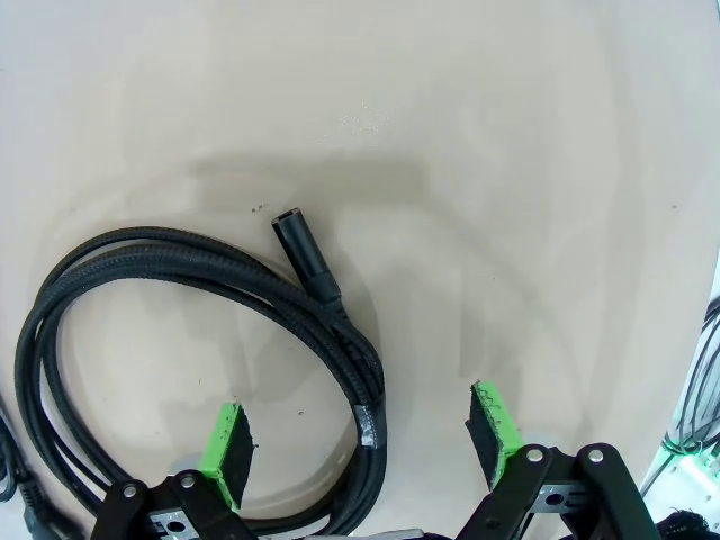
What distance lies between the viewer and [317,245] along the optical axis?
0.139 m

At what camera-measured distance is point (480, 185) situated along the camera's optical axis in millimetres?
137

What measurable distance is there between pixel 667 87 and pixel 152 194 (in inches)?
8.52

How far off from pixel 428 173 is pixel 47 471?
0.253 metres

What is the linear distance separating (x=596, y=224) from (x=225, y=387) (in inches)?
6.48

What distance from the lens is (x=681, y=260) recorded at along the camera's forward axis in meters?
0.155

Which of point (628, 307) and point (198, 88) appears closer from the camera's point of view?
point (198, 88)

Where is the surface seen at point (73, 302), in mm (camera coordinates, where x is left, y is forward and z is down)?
(120, 137, 4)

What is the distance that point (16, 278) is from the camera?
13.0 cm

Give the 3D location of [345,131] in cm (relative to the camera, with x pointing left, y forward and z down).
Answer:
(0.7, 12.7, -5.3)

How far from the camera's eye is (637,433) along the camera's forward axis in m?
0.190

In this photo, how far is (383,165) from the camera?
0.132 metres

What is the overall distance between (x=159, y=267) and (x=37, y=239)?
0.065 meters

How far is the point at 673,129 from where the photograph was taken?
5.29 inches

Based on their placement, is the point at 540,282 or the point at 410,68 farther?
the point at 540,282

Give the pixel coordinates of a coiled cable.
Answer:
[169,263]

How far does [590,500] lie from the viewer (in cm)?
8.3

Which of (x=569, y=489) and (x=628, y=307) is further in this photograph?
(x=628, y=307)
